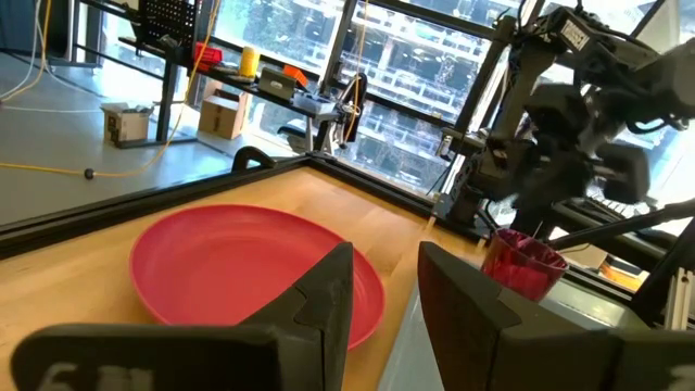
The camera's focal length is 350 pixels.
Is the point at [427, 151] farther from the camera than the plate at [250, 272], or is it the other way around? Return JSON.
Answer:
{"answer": "point at [427, 151]"}
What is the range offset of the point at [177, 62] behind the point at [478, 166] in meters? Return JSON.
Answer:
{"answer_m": 1.76}
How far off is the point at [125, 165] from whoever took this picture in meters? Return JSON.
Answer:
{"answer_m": 2.50}
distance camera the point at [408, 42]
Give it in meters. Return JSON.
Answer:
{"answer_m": 3.01}
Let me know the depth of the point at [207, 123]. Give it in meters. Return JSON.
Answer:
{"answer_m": 3.37}
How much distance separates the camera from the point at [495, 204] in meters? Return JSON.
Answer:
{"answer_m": 0.74}
